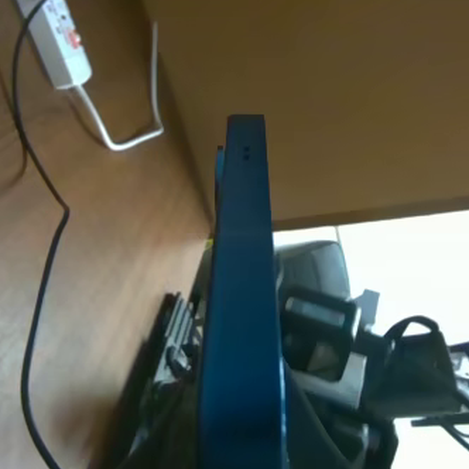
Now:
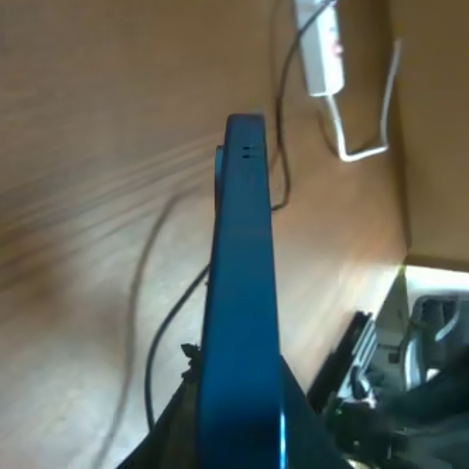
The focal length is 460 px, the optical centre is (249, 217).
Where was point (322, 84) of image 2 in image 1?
[67, 74]
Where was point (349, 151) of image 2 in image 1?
[118, 140]
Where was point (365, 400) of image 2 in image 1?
[186, 375]
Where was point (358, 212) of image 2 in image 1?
[144, 198]
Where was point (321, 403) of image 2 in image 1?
[139, 392]
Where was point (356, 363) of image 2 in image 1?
[170, 344]
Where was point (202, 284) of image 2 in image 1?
out of view
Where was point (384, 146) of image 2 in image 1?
[160, 129]
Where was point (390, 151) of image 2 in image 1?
[168, 133]
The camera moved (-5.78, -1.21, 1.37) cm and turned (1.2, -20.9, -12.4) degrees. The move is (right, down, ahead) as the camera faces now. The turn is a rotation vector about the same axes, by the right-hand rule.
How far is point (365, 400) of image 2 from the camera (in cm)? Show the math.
Same point in image 1: (186, 375)
Lens distortion: small
With the camera's turn undone = (186, 375) rotated by (-1.2, 20.9, 12.4) degrees = (320, 387)
Disparity in x = 320 − 365 = -45 px
Pixels from centre = 320 − 249 = 71 px
Depth = (focal length × move right − pixels from centre × move ahead) / disparity = (460 × (-5.78) − 71 × 1.37) / (-45) = (-2658.8 − 97.27) / (-45) = -2756.07 / (-45) = 61.2 cm
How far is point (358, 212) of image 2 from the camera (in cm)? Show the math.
Same point in image 1: (144, 198)
Lens distortion: small
With the camera's turn undone = (144, 198) rotated by (-1.2, 20.9, 12.4) degrees = (318, 204)
Disparity in x = 318 − 358 = -40 px
Pixels from centre = 318 − 249 = 69 px
Depth = (focal length × move right − pixels from centre × move ahead) / disparity = (460 × (-5.78) − 69 × 1.37) / (-40) = (-2658.8 − 94.53) / (-40) = -2753.33 / (-40) = 68.8 cm
